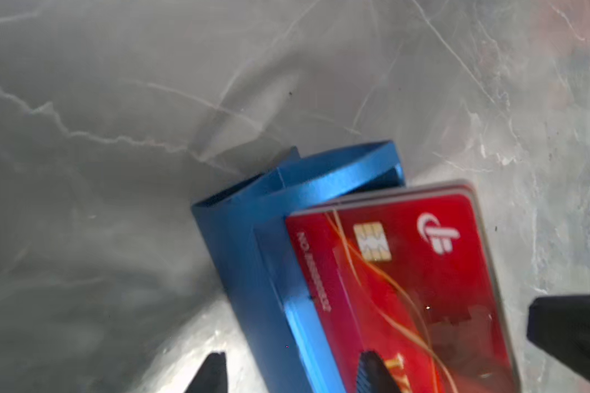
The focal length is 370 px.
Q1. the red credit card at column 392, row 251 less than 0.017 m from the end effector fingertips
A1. No.

